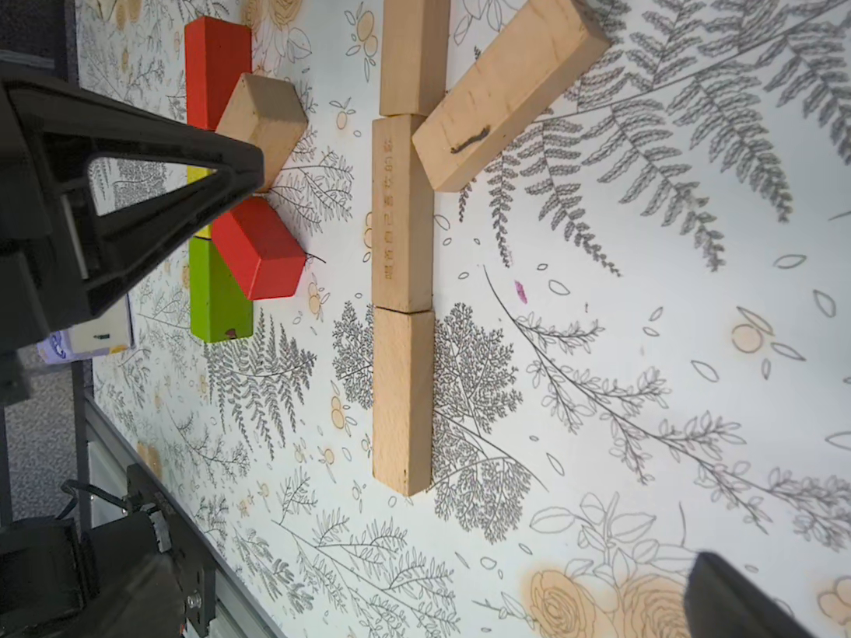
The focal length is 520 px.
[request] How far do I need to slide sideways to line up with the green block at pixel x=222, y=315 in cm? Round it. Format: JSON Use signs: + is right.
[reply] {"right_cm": -13}
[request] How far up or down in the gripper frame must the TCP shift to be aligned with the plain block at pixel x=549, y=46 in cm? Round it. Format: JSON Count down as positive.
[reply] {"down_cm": -8}
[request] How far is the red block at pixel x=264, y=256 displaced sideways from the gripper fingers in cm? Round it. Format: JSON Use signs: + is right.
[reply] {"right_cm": -9}
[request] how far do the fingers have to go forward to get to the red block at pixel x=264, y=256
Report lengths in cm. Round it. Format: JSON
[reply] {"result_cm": 19}
